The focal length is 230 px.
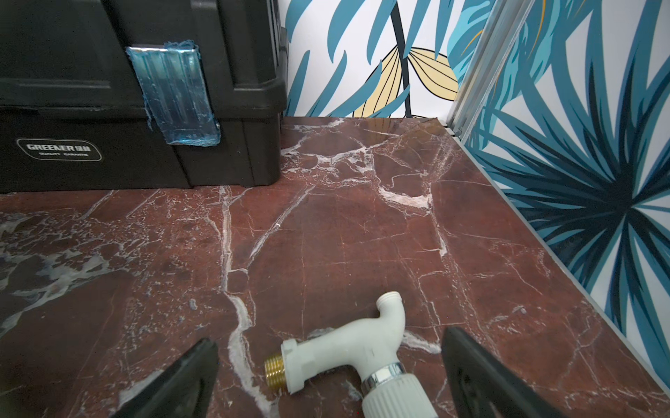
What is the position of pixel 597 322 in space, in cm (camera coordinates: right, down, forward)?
(23.0, 9.3, 20.0)

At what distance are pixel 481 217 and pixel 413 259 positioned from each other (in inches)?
4.34

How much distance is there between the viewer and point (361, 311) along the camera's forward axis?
0.632ft

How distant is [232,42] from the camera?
17.1 cm

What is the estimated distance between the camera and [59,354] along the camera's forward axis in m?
0.16

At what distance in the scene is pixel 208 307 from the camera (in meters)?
0.19

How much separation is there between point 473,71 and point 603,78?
17.9cm

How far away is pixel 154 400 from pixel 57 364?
0.17m

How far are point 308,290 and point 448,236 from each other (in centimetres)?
15.8

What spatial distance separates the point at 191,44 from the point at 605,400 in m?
0.38

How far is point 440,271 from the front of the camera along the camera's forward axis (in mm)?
222

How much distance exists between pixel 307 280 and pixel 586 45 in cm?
39.4

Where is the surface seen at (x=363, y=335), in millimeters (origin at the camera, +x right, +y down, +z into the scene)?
(23, 83, 159)

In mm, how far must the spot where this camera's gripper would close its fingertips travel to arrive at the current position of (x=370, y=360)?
73

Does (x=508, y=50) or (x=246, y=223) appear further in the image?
(x=508, y=50)

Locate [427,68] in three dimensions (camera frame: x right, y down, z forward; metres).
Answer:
(0.170, -0.220, 0.403)

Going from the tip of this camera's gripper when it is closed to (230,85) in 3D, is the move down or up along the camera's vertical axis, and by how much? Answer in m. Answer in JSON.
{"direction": "up", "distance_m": 0.139}

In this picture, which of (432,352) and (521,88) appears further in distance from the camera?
(521,88)

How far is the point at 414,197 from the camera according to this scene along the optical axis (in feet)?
0.94

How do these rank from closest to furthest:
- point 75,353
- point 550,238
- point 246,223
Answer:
point 75,353 → point 246,223 → point 550,238

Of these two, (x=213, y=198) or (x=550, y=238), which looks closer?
(x=213, y=198)

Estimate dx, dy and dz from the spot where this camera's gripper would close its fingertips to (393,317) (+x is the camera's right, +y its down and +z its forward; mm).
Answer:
(46, 25, 76)

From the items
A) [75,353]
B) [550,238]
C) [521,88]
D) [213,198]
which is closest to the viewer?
[75,353]

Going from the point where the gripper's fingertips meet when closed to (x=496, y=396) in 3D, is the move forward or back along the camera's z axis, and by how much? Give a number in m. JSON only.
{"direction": "back", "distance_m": 0.032}

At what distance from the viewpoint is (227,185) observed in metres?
0.28

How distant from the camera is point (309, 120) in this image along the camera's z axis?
1.293 ft

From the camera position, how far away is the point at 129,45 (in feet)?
0.54
